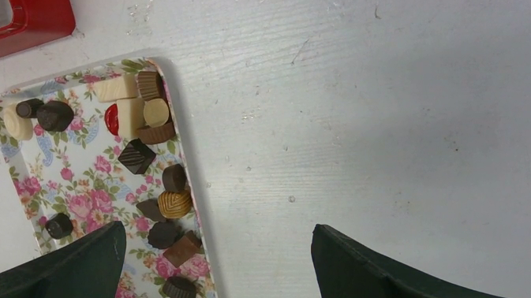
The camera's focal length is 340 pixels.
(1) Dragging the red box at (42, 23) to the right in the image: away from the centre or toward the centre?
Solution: toward the centre
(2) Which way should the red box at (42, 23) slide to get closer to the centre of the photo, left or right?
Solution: right
